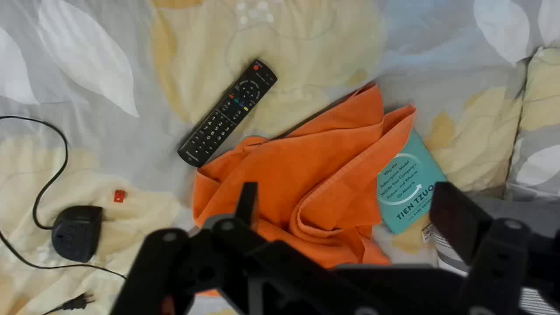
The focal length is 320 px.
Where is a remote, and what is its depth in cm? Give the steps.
Location: (227, 114)
Opposite edges: (185, 161), (267, 66)
Apparent size = √((267 - 185)² + (161 - 66)²) = 125 px
Actual size ≈ 21.1 cm
Depth = focal length · actual size / apparent size = 320 · 21.1 / 125 = 54.0 cm
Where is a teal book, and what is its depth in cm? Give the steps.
Location: (407, 193)
Opposite edges: (382, 221), (431, 155)
Apparent size = √((431 - 382)² + (221 - 155)²) = 82 px
Actual size ≈ 16.5 cm
Depth = focal length · actual size / apparent size = 320 · 16.5 / 82 = 64.4 cm
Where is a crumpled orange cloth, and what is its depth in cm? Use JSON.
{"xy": [284, 174], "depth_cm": 56.5}
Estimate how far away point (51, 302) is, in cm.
57.6
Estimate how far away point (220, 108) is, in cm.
52.4
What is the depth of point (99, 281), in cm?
58.4
